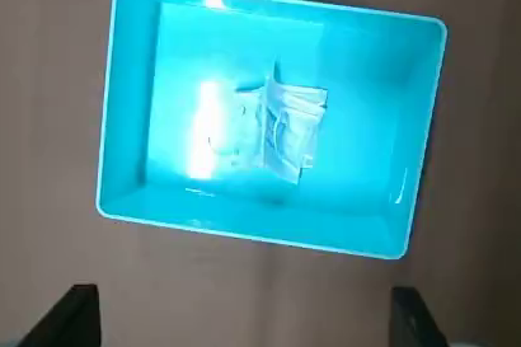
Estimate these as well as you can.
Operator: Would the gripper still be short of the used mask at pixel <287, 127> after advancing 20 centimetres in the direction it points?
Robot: Yep
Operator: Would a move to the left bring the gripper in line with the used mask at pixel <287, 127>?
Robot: Nope
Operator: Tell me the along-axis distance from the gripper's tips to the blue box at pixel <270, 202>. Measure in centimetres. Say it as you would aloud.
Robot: Forty-four centimetres
